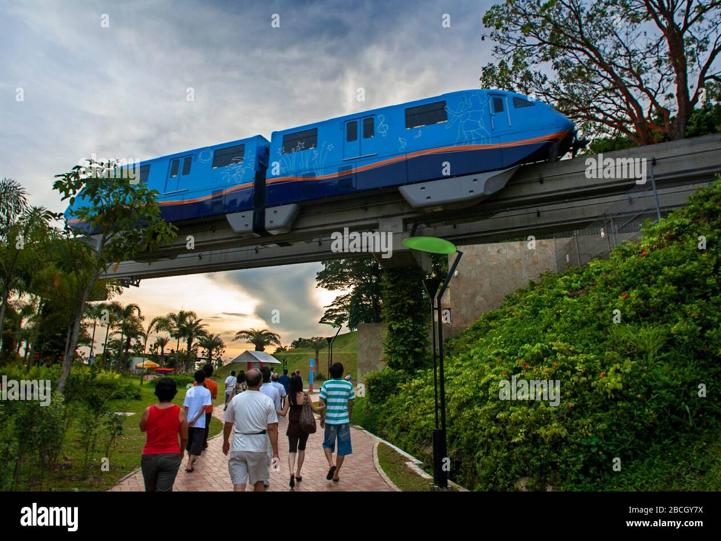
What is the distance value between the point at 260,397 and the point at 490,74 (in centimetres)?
1958

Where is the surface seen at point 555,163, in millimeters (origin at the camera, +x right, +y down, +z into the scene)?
(5669, -3112, 12766)

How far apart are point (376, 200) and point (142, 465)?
11420mm

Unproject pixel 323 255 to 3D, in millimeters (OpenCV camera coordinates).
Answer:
(-1508, -637, 18144)

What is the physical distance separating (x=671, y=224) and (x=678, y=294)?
8.84 feet

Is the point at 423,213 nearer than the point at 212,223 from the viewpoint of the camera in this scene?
Yes

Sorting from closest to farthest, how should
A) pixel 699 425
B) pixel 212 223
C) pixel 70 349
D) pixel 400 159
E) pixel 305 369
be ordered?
pixel 699 425 < pixel 70 349 < pixel 400 159 < pixel 212 223 < pixel 305 369

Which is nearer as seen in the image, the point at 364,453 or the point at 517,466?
the point at 517,466

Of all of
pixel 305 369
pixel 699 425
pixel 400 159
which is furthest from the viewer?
pixel 305 369

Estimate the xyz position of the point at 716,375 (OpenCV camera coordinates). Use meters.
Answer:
(5.04, 1.49, 6.21)

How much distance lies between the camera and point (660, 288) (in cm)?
816

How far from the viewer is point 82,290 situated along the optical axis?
8689 millimetres

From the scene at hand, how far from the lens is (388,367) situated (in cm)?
1482

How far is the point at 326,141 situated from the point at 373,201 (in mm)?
2482

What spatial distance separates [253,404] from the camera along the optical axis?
4.97 meters

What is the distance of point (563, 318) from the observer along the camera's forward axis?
9.56 meters

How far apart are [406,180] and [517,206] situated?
3546 millimetres

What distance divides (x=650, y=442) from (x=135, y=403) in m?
17.8

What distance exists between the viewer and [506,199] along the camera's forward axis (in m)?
13.2

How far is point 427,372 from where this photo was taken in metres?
13.8

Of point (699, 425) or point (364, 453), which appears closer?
point (699, 425)

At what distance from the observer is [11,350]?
83.9 ft

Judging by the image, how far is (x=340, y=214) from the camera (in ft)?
49.7
